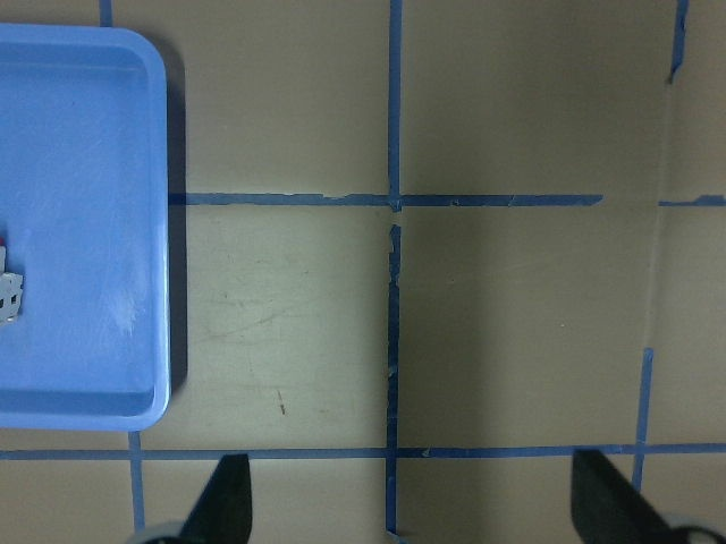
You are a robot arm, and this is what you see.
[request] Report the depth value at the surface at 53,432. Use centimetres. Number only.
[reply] 48.4
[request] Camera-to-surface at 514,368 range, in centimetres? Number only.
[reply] 48.9
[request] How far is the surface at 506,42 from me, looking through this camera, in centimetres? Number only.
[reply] 44.1
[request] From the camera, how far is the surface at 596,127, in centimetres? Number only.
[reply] 45.5
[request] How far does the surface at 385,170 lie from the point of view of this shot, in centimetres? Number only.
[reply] 45.6
